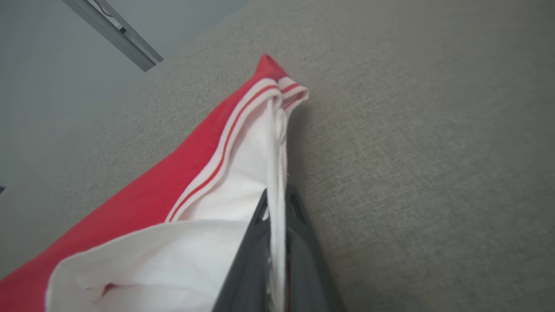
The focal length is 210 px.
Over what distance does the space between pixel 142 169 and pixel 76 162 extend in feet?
0.458

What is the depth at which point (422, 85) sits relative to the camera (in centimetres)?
11.3

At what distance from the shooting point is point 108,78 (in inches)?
24.53

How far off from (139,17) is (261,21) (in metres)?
0.497

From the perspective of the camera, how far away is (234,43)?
21.8cm

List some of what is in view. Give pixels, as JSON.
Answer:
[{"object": "white fabric", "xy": [275, 165]}]

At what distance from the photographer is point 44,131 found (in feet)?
2.383

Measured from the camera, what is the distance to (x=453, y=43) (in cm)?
11.6

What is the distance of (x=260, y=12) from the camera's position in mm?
236

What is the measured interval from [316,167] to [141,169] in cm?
14.1

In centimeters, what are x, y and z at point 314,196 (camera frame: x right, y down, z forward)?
(1.9, 2.1, 10.9)

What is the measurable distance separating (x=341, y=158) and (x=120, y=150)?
0.204 metres

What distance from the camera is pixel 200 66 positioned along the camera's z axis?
0.221m

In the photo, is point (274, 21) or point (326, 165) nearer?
point (326, 165)

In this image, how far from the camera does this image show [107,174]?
19.0 centimetres

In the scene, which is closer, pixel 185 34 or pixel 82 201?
pixel 82 201

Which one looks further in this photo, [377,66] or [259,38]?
[259,38]

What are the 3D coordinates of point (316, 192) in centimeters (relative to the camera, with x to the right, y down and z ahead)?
(2.1, 1.9, 10.9)
